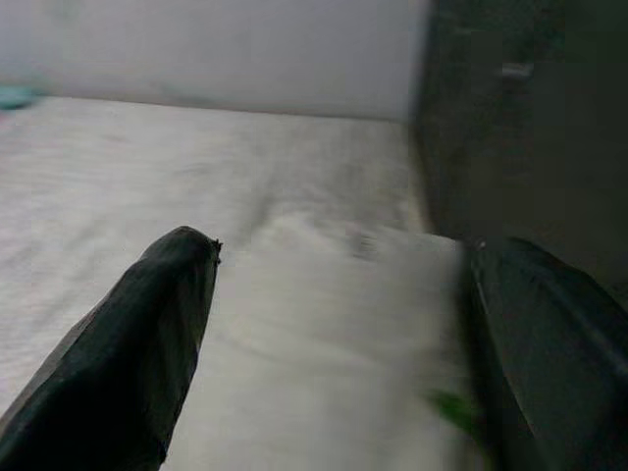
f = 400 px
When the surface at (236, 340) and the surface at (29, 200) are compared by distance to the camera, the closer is the surface at (236, 340).
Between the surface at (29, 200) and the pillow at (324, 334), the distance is 80.0cm.
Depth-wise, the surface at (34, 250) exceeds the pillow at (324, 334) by 33.8cm.
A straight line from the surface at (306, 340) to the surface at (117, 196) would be 68.1cm long.
